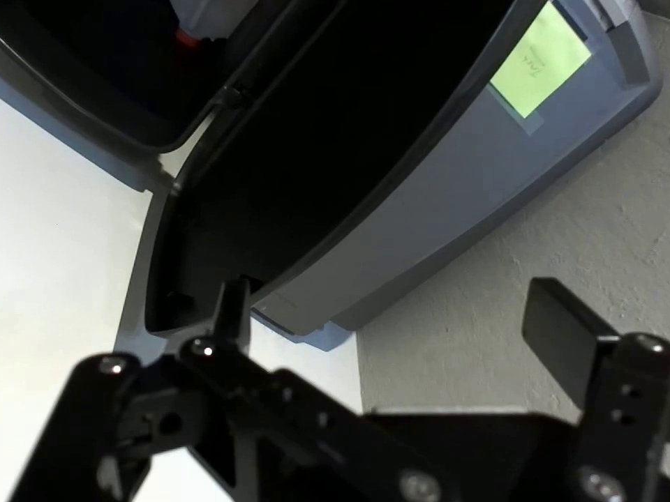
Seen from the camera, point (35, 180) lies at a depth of 0.494 m.
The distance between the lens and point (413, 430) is 0.093 m.
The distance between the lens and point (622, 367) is 0.109 m.
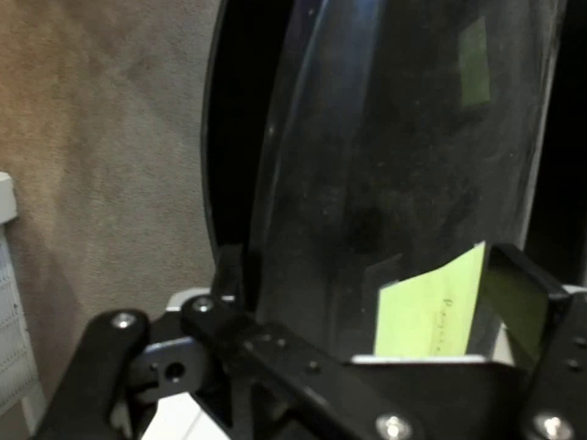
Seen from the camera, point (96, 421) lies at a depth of 0.077 m.
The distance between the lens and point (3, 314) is 1.322 m.
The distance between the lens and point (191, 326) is 0.108 m.
